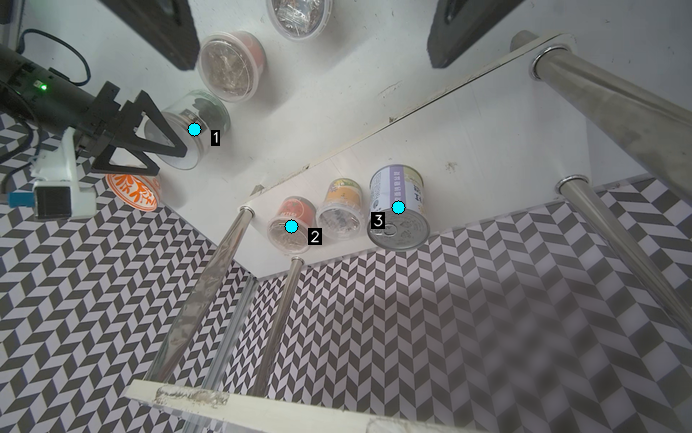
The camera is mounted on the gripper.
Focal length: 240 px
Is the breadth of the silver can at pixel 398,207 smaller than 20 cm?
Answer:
Yes.
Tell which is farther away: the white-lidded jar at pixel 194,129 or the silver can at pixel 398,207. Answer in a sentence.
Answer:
Between the white-lidded jar at pixel 194,129 and the silver can at pixel 398,207, the greater distance from the camera belongs to the white-lidded jar.
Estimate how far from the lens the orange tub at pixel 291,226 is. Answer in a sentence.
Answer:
The camera sees the orange tub at pixel 291,226 at a depth of 37.5 cm.
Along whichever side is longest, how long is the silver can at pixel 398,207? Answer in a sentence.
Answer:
The maximum extent of the silver can at pixel 398,207 is roughly 10.9 cm.
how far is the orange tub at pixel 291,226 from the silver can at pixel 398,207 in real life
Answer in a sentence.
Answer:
distance from the silver can at pixel 398,207 to the orange tub at pixel 291,226 is roughly 16.9 cm
